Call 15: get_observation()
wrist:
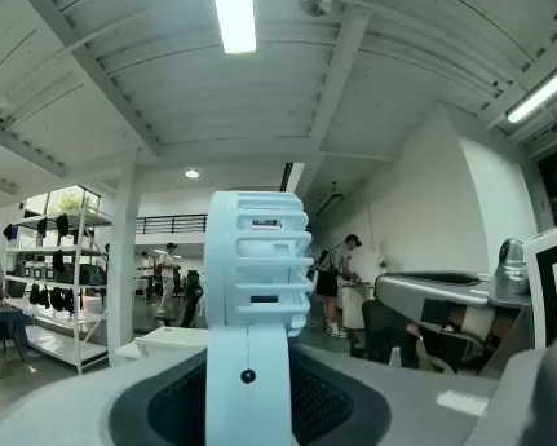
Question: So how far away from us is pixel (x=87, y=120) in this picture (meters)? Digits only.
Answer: 1.48

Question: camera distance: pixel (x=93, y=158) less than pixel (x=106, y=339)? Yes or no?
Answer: no

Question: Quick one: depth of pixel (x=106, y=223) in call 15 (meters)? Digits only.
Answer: 1.97

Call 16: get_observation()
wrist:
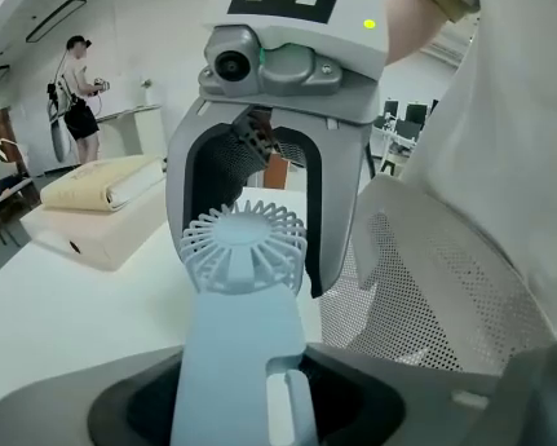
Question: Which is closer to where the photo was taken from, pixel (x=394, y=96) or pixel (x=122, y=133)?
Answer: pixel (x=122, y=133)

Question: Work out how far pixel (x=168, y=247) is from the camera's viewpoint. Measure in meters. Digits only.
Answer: 0.26

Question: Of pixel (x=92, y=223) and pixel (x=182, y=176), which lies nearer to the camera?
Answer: pixel (x=182, y=176)

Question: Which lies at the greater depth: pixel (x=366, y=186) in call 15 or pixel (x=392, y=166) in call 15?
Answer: pixel (x=366, y=186) in call 15

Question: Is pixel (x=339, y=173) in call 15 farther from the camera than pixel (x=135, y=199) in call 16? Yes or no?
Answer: yes

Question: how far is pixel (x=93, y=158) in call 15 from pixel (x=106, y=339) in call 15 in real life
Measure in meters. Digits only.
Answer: 2.72

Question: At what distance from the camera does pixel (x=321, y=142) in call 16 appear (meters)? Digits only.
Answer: 0.10

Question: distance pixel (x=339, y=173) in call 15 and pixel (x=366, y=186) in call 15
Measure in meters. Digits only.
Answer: 0.59

